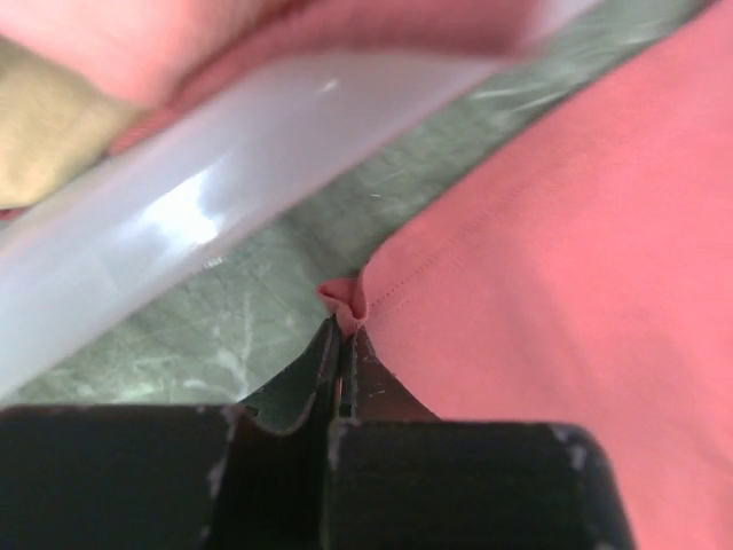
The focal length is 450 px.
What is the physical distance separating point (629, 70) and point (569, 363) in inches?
4.44

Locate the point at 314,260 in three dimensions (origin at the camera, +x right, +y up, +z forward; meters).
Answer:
(-0.018, 0.006, 0.162)

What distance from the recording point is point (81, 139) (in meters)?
0.085

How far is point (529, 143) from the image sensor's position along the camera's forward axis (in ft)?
0.519

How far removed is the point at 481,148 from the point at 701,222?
0.319 feet

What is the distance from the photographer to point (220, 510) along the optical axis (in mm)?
34

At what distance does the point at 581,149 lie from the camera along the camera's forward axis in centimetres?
16.1

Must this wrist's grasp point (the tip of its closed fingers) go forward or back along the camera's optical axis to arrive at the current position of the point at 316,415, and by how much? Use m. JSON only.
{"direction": "back", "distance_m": 0.074}

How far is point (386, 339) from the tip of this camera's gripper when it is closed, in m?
0.029

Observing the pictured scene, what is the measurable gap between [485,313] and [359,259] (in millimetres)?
54

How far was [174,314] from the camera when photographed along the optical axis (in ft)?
0.530

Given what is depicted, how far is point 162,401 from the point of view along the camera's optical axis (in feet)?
0.559

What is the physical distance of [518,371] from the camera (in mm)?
182

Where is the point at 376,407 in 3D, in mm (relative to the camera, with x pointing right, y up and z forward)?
(2, -23, 80)

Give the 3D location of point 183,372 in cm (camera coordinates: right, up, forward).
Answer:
(-6.8, -3.6, 16.8)

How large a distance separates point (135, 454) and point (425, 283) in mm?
142

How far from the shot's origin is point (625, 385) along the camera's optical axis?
193 mm

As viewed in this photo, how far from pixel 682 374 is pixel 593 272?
0.229 feet

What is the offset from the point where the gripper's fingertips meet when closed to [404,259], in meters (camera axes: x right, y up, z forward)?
(0.021, 0.024, 0.015)

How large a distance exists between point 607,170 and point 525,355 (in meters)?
0.077

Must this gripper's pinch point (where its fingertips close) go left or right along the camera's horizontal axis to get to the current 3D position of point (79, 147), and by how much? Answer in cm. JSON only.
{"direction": "left", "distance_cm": 4.9}

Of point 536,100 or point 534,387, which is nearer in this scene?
point 536,100

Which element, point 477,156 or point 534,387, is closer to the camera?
point 477,156

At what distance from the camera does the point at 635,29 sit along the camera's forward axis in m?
0.152

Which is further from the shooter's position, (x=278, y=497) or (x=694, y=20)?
(x=694, y=20)
